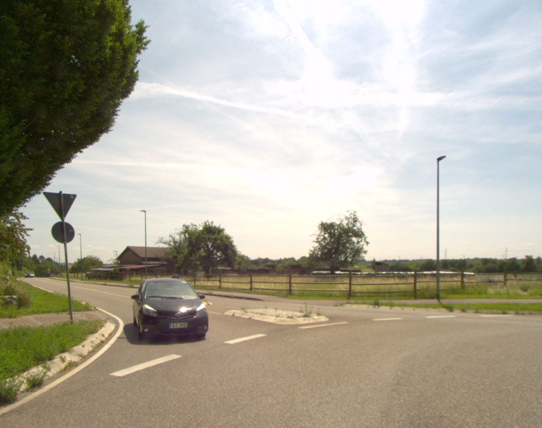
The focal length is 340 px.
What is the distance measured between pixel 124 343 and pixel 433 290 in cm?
1906

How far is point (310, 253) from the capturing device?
41057 millimetres

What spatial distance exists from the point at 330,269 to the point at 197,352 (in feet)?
115

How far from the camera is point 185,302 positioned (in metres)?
8.24

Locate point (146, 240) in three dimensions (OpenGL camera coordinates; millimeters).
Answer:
(-13616, -2793, -35685)

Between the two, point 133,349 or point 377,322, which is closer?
point 133,349

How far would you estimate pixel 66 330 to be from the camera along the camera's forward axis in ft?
26.6

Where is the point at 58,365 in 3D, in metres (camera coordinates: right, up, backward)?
(-3.66, -2.54, -5.10)

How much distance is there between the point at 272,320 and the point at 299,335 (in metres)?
1.97

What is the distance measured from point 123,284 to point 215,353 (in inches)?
1416

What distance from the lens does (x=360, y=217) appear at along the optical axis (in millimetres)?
40851

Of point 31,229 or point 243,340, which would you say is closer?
point 243,340

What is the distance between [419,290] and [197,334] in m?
17.8

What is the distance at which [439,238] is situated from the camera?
21190 millimetres

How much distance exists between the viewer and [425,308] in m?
16.5

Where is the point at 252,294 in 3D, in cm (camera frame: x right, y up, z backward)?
(-141, -575, -2384)

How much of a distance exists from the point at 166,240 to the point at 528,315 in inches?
1896

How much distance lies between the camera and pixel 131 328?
9827 mm

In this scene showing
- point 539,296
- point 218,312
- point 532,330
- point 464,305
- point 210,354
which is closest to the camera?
point 210,354

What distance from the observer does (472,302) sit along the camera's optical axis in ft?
63.8

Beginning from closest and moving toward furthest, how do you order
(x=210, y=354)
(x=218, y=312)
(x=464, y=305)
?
1. (x=210, y=354)
2. (x=218, y=312)
3. (x=464, y=305)

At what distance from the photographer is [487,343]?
8937 mm

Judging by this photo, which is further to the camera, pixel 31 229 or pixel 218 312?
pixel 31 229
